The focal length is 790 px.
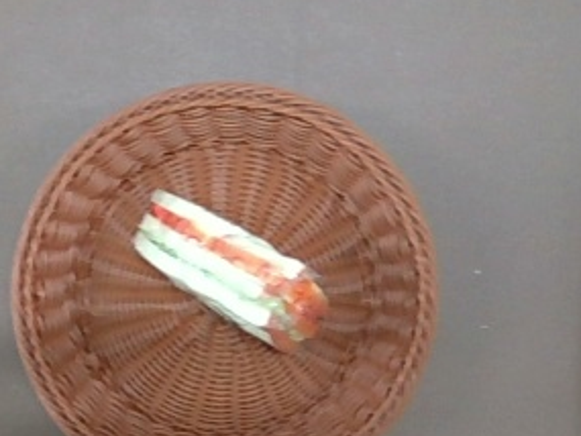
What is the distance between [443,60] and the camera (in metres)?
0.61

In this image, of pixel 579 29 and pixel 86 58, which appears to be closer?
pixel 86 58

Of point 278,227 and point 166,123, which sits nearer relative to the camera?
point 166,123

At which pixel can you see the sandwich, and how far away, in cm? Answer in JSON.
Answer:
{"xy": [231, 269], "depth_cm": 49.3}

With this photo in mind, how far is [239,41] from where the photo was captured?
23.36 inches

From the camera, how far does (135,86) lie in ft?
1.92

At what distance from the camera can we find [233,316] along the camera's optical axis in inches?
19.24

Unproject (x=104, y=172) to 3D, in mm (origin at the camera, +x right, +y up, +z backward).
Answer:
(-131, 32, -552)

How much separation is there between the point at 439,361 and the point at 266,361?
0.14m

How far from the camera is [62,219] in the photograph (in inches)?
21.37

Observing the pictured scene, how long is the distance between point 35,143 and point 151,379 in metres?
0.20

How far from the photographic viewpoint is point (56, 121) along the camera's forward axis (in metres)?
0.58

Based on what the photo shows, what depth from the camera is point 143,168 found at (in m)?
0.57

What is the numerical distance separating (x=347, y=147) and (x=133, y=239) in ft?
0.55

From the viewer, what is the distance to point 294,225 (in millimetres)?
591

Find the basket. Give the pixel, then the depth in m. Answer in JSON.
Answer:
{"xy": [96, 394], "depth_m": 0.563}

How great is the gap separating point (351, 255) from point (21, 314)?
243mm

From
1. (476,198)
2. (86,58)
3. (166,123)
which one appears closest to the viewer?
(166,123)

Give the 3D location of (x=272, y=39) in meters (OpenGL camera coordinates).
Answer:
(-0.015, 0.129, -0.596)
